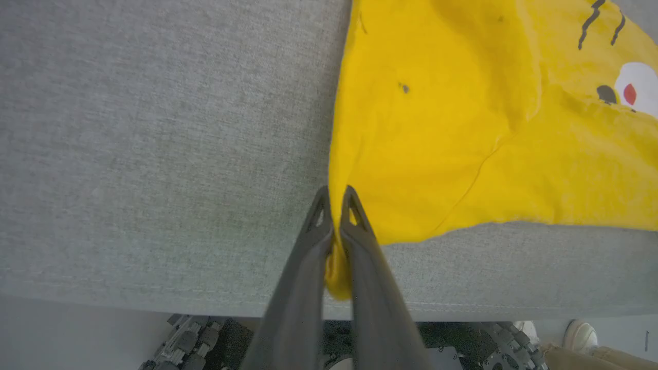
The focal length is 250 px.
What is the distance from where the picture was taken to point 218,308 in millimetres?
131

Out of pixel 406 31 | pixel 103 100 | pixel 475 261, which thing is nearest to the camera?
pixel 103 100

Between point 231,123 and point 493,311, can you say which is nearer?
point 231,123

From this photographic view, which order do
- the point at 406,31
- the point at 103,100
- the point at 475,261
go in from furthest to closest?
the point at 475,261, the point at 406,31, the point at 103,100

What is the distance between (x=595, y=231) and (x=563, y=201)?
0.211ft

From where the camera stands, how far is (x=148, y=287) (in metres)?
0.120

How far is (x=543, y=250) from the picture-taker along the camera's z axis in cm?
18.2

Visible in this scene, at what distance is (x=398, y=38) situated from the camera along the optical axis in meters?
0.133

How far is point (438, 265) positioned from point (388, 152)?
0.083m

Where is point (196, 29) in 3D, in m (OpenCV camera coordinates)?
(-0.060, -0.067, 0.112)

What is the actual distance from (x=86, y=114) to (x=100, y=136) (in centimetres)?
1.1

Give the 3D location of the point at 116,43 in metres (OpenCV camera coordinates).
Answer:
(-0.092, -0.057, 0.104)

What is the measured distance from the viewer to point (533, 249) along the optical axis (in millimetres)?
179

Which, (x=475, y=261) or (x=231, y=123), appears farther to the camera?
(x=475, y=261)

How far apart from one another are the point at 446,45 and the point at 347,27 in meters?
0.058

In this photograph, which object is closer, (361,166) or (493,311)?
(361,166)

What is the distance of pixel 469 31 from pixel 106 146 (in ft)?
0.630

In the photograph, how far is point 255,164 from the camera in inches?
4.84

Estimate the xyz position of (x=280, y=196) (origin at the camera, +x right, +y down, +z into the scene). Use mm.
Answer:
(-24, 10, 127)

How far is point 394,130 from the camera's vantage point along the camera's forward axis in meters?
0.134

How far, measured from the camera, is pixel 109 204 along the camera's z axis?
0.355 ft

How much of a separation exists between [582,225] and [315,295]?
241 mm

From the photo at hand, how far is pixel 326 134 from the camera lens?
13.1 cm
